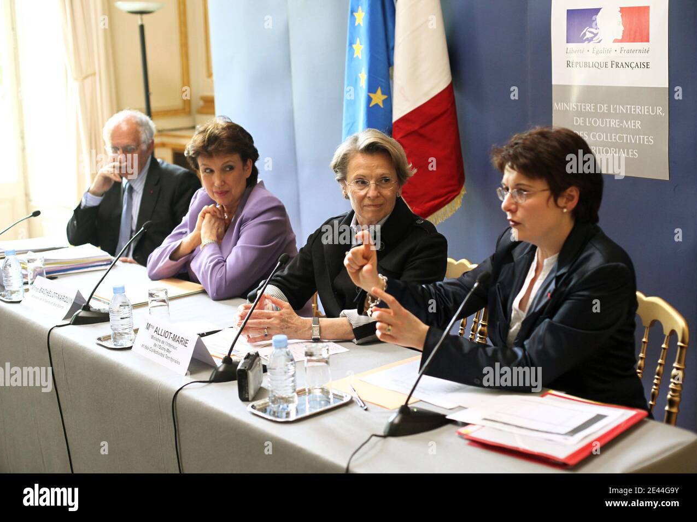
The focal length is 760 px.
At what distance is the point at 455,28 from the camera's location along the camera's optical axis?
3.32 m

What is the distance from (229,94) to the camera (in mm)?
4686

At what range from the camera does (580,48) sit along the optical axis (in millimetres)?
2851

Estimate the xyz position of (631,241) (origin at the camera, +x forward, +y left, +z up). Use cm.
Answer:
(280, -104, 7)

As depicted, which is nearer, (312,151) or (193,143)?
(193,143)

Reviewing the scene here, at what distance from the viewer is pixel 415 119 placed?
3.25 metres

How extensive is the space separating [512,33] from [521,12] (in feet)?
0.28

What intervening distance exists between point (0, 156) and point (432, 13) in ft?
13.6

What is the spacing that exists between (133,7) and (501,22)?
10.2 ft

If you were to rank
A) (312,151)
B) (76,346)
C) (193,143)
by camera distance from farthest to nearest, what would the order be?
(312,151)
(193,143)
(76,346)

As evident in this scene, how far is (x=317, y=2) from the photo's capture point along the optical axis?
3956 millimetres

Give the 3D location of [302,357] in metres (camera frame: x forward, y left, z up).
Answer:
(2.12, 0.13, -0.27)

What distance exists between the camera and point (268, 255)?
2937 millimetres

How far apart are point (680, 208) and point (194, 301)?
5.83ft

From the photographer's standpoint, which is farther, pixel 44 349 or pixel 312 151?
pixel 312 151

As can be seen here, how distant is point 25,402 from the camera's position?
9.02 feet

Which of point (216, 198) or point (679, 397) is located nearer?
point (679, 397)

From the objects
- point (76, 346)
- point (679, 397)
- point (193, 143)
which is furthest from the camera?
point (193, 143)

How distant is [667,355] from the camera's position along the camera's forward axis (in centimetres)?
277

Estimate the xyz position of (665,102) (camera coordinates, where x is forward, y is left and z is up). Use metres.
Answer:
(2.62, -1.09, 0.55)

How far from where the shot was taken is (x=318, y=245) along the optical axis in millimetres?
2653

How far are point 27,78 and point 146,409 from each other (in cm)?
469

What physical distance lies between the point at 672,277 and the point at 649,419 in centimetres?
118
